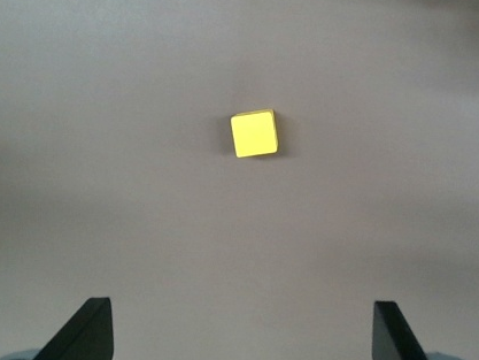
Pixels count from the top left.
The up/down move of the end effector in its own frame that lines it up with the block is 1.7 in up.
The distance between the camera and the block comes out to 21.1 in.
